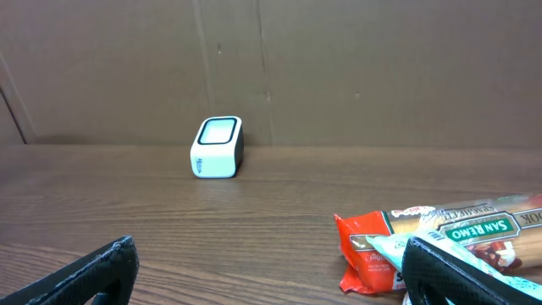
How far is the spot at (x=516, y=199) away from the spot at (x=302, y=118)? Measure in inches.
roughly 15.5 in
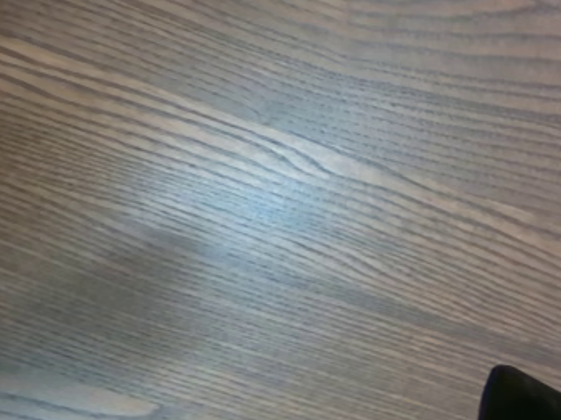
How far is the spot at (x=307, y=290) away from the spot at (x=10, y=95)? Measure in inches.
roughly 7.5 in
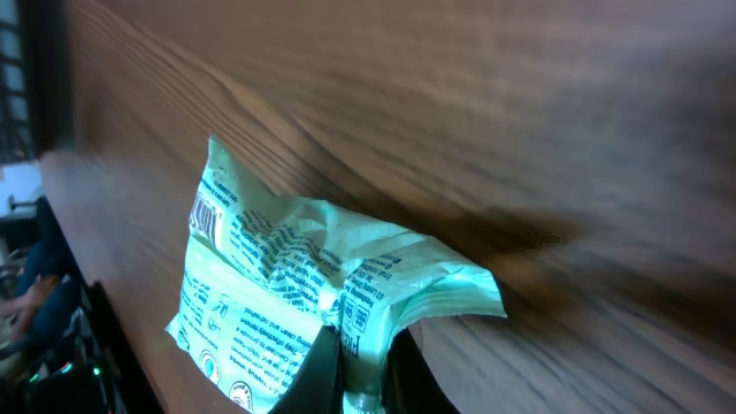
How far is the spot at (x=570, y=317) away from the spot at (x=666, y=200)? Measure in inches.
roughly 1.6 in
